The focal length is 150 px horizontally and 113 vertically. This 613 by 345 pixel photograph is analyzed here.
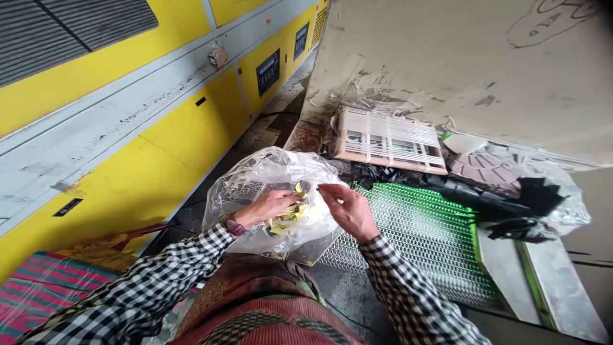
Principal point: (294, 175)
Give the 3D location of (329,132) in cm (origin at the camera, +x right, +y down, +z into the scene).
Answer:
(10.5, -17.1, 44.8)

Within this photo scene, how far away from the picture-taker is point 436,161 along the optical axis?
400 millimetres

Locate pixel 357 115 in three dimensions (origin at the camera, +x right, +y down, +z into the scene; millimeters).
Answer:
(187, -232, 442)

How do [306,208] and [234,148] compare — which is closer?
[306,208]

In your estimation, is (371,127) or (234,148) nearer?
(371,127)

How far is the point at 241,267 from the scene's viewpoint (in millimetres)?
468

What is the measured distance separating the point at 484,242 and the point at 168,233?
1.662 meters

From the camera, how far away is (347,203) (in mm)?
264

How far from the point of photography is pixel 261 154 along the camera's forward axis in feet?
1.035

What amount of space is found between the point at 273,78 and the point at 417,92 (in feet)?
5.003

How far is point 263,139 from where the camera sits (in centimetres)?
157.9

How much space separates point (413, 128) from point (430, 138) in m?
0.061

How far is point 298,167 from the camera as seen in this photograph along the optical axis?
344 millimetres

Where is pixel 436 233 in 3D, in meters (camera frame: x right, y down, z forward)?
(0.488, 0.260, 0.514)

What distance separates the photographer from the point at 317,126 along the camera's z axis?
60.8 cm

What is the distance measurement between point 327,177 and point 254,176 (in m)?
0.177

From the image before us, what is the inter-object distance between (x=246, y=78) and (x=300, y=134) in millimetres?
949

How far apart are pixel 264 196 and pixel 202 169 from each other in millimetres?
1055

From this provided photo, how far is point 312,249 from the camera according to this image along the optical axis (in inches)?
16.56

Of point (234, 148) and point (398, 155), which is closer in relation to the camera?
point (398, 155)

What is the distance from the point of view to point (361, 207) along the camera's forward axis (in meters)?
0.259
